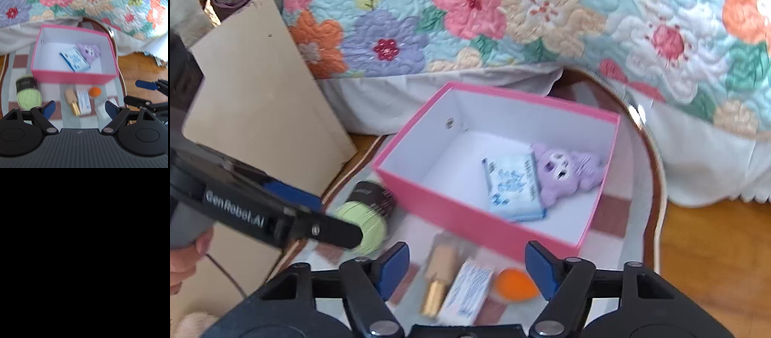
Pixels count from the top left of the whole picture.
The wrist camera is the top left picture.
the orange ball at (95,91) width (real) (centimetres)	5.0
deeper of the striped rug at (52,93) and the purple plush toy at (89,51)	purple plush toy
